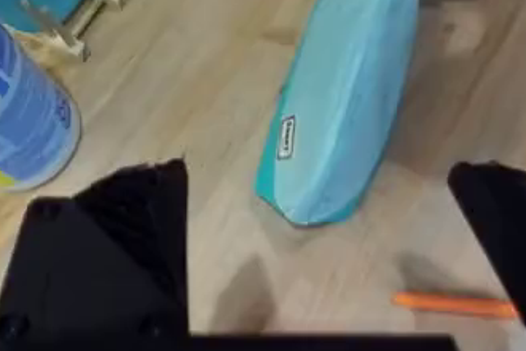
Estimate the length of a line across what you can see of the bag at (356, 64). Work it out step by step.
True span ≈ 9.0 cm
Endpoints: (301, 34), (402, 89)
Span in the image = sqrt((402 - 301)^2 + (89 - 34)^2) = 115 px
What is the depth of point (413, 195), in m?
0.440
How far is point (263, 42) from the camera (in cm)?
52.5
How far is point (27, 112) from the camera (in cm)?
44.6
